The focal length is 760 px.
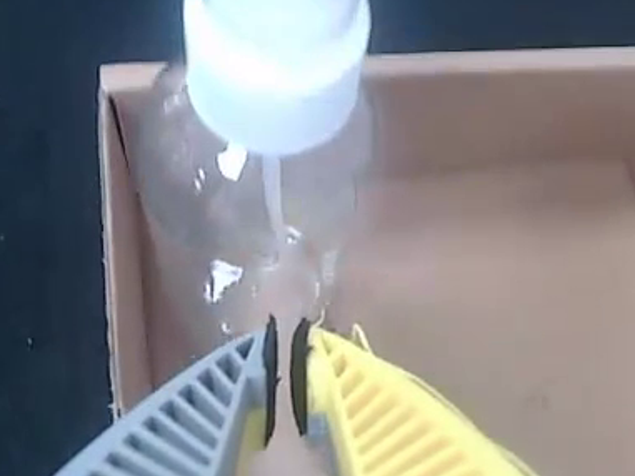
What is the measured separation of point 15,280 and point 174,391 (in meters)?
0.116

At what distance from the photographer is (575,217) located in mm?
234

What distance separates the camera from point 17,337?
0.661 feet

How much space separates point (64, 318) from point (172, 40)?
0.095 metres

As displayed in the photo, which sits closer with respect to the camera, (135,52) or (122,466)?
(122,466)

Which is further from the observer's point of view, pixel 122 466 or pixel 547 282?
pixel 547 282

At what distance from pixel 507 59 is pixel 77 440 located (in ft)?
0.466

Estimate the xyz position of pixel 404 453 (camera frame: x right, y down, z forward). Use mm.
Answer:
(11, 28, 98)

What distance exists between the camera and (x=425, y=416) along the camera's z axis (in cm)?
10.2

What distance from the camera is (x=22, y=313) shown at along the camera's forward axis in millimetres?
204

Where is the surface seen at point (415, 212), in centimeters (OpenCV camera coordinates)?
(3.0, -0.8, 23.0)

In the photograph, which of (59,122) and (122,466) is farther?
(59,122)

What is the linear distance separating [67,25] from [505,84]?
0.138 metres

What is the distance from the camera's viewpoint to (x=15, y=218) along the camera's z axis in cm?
21.4

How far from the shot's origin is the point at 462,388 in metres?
0.210

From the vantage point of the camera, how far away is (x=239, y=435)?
108mm

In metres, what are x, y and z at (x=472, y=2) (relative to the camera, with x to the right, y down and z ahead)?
(0.055, -0.084, 0.266)

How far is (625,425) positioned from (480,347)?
4.6 cm

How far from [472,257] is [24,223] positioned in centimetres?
12.8

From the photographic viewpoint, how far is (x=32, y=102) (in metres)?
0.229

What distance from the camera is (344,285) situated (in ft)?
0.715
